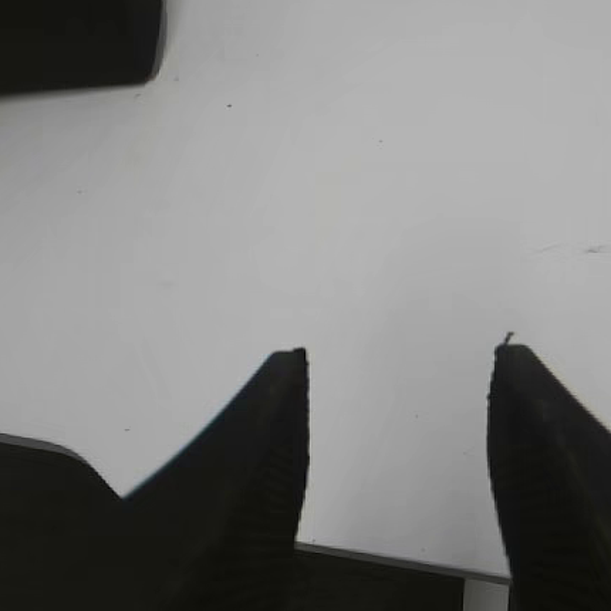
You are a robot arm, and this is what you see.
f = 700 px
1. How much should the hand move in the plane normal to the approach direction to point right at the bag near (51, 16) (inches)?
6.9 left; 1.5 up
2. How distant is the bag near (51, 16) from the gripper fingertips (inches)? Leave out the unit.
13.3
